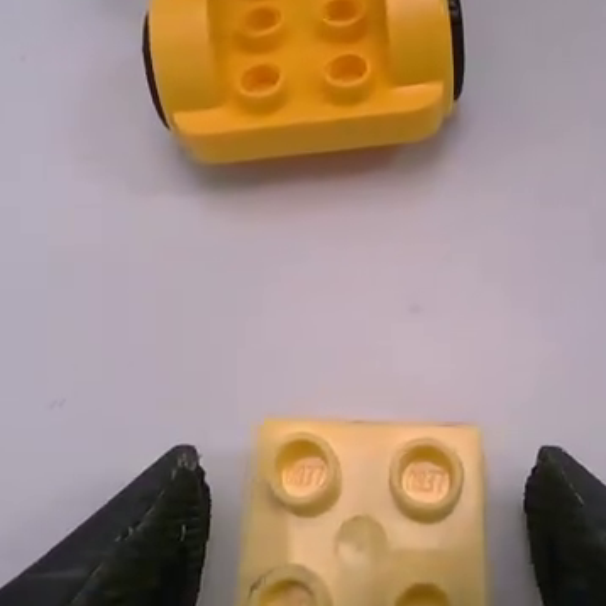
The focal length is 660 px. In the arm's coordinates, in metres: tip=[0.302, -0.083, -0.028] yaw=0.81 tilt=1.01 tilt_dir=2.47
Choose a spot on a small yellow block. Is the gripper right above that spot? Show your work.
Small yellow block: at (364, 547)
Where the gripper would land: (363, 481)
Error right in the picture ≈ 0.001 m
Error up in the picture ≈ -0.009 m
Picture right, in the arm's axes = (cos(yaw), sin(yaw)) = (cos(0.81), sin(0.81)) = (0.689, 0.724)
Picture up, in the arm's axes = (-sin(yaw), cos(yaw)) = (-0.724, 0.689)
Move = error right × picture right + error up × picture up = 0.001 × (0.689, 0.724) + (-0.009) × (-0.724, 0.689) = (0.007, -0.005) m
Goal = tip + move = (0.302, -0.083) + (0.007, -0.005) = (0.309, -0.088) m
Length of the move = √(0.007² + (-0.005)²) = 0.009 m
Lined up (within 0.02 m)? 0.009 < 0.02, so yes
